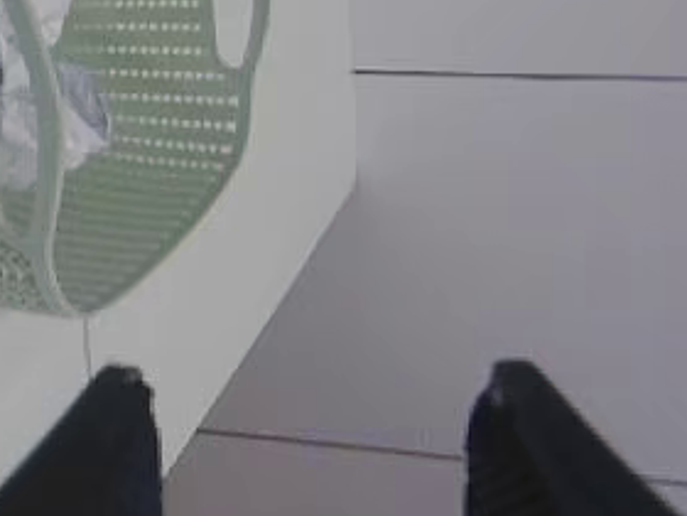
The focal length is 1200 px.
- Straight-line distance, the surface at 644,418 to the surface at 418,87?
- Just about 374 millimeters.
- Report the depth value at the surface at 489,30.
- I'd estimate 1060 millimeters.
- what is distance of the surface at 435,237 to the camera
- Estimated at 1138 millimeters.
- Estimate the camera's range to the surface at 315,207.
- The depth is 1012 millimeters.
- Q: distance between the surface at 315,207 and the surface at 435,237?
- The distance is about 169 millimeters.
